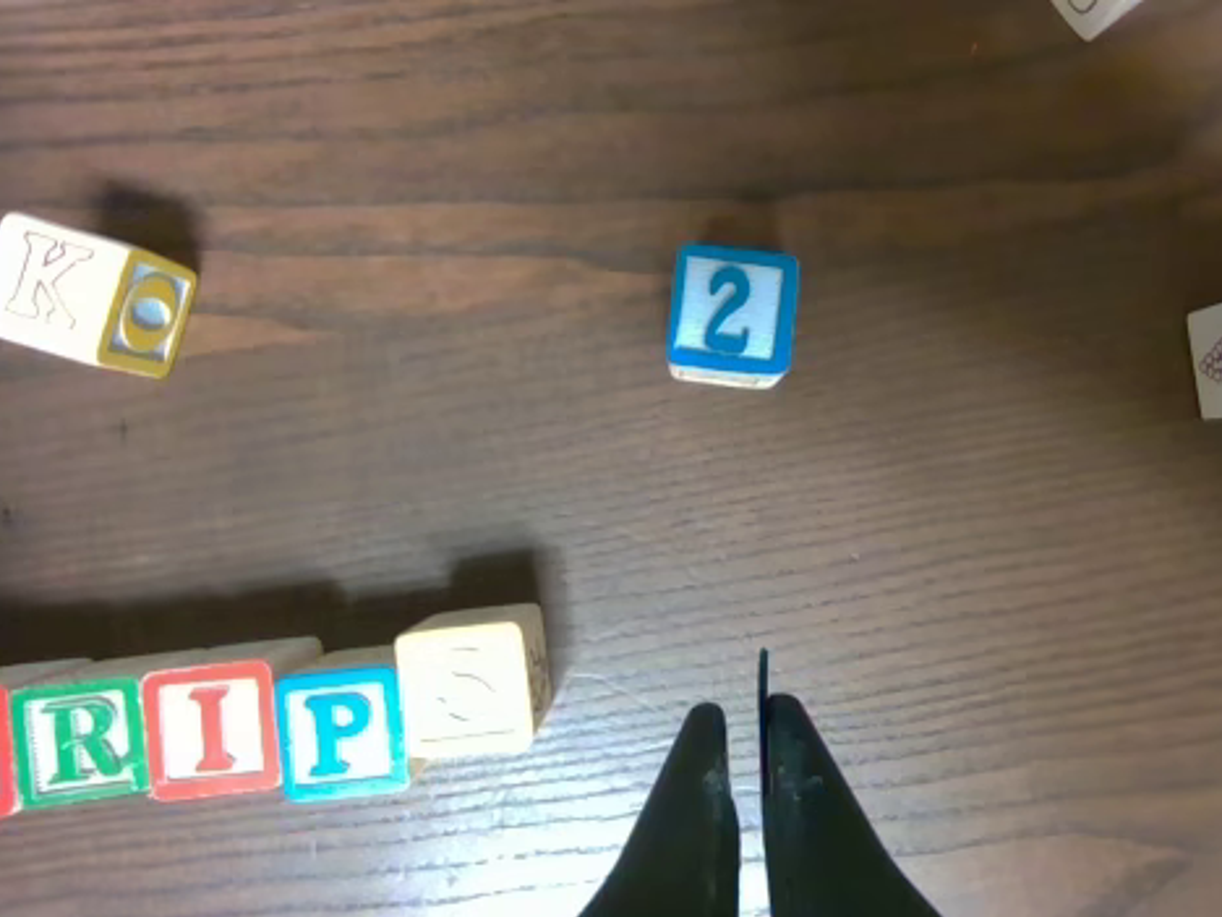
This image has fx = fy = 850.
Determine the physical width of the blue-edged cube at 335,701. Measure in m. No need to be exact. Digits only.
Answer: 0.03
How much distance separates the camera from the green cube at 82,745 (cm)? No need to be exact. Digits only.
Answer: 20
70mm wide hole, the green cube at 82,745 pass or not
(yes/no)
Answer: yes
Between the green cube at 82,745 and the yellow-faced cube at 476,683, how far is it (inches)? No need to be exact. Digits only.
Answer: 4
